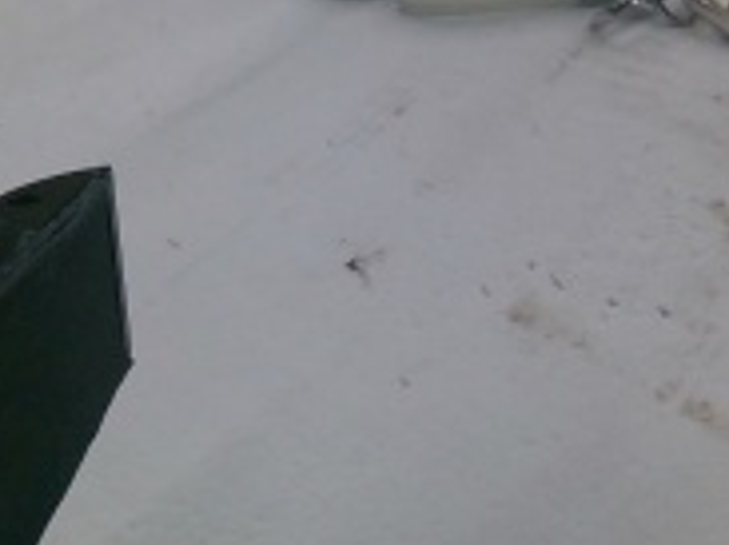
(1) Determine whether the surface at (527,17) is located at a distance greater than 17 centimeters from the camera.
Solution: Yes.
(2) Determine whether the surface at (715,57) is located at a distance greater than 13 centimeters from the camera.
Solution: Yes.
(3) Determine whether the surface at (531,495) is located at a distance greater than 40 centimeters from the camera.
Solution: No.
